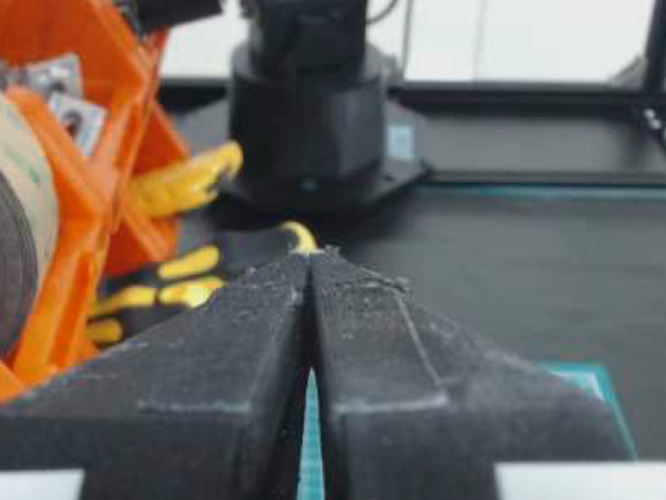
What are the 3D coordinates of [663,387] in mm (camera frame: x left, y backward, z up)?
(-207, -657, -86)

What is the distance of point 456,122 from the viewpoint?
37.15 inches

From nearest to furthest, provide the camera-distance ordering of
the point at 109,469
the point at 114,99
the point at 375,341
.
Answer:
1. the point at 109,469
2. the point at 375,341
3. the point at 114,99

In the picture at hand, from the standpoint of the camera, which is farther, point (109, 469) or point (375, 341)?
point (375, 341)

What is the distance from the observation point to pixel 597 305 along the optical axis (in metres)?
0.725

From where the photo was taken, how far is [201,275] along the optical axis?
0.432m

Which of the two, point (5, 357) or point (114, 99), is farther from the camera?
point (114, 99)

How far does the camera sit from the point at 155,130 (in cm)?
53.3

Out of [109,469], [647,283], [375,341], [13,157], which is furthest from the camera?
[647,283]

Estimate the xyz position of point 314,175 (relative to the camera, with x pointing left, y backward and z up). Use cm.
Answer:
(1.4, -79.9, 5.7)

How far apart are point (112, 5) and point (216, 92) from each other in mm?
543

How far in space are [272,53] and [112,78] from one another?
0.358 metres

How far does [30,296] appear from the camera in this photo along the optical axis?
278 mm

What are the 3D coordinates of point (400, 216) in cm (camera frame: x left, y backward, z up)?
(-5.2, -80.5, 2.6)

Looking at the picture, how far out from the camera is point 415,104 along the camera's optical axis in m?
0.969

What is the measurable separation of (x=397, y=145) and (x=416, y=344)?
767 mm

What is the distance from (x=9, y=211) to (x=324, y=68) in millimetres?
529

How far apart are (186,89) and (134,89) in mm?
551

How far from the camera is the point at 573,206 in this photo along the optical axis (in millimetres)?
829

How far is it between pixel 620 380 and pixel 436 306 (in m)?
0.131

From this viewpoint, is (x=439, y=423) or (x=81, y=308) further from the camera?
(x=81, y=308)

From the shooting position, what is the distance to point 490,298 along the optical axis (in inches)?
28.52

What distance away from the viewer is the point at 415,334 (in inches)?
4.15
